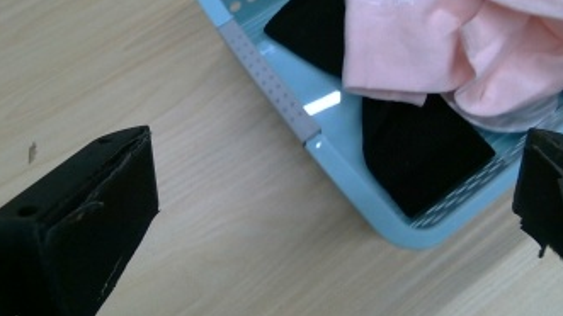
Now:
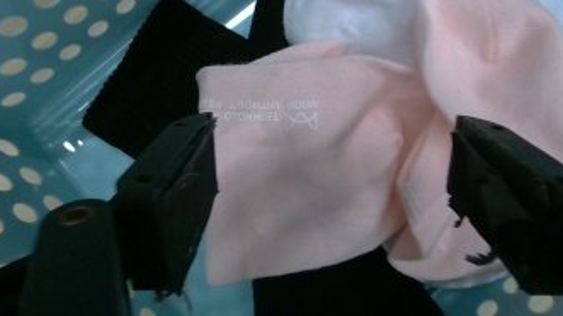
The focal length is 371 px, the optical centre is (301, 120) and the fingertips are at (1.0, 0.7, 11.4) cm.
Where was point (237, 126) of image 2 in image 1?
[367, 5]
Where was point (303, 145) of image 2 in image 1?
[405, 13]
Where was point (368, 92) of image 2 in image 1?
out of view
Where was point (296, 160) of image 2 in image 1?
[400, 20]
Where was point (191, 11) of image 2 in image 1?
out of view
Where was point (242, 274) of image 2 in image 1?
[365, 84]
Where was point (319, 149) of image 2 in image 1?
[414, 14]
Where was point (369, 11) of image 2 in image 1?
out of view
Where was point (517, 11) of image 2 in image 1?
out of view
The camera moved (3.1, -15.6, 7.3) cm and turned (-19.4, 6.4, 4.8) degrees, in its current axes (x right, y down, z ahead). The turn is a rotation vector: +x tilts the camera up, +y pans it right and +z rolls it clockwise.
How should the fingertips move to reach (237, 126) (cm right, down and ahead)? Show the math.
Same point in image 1: (367, 5)
Lens distortion: small
Corrected for the turn = (367, 5) rotated by (19.4, -6.4, -4.8) degrees = (316, -157)
Shift in y = -157 - 126 = -283 px
Pixels from centre = -157 - 120 = -277 px
Depth = (focal length * move down - pixels from centre * move ahead) / shift = (371 * (-15.6) - (-277) * 7.3) / (-283) = (-5787.6 - (-2022.1)) / (-283) = -3765.5 / (-283) = 13.3 cm
Right of the camera = (x - centre x) * depth / focal length = (237 - 301) * 13.3 / 371 = -2.3 cm
Down from the camera = (y - centre y) * depth / focal length = (126 - 120) * 13.3 / 371 = 0.2 cm
From the fingertips = (right, down, depth) - fingertips = (-2.3, 0.2, 13.3) - (1.0, 0.7, 11.4) = (-3.3, -0.5, 1.9) cm
Would the fingertips close on that exact spot? no
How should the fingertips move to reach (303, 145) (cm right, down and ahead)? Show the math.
Same point in image 1: (405, 13)
Lens distortion: small
Corrected for the turn = (405, 13) rotated by (19.4, -6.4, -4.8) degrees = (359, -148)
Shift in y = -148 - 145 = -293 px
Pixels from centre = -148 - 120 = -268 px
Depth = (focal length * move down - pixels from centre * move ahead) / shift = (371 * (-15.6) - (-268) * 7.3) / (-293) = (-5787.6 - (-1956.4)) / (-293) = -3831.2 / (-293) = 13.1 cm
Right of the camera = (x - centre x) * depth / focal length = (303 - 301) * 13.1 / 371 = 0.1 cm
Down from the camera = (y - centre y) * depth / focal length = (145 - 120) * 13.1 / 371 = 0.9 cm
From the fingertips = (right, down, depth) - fingertips = (0.1, 0.9, 13.1) - (1.0, 0.7, 11.4) = (-0.9, 0.2, 1.7) cm
Would the fingertips close on that exact spot? no
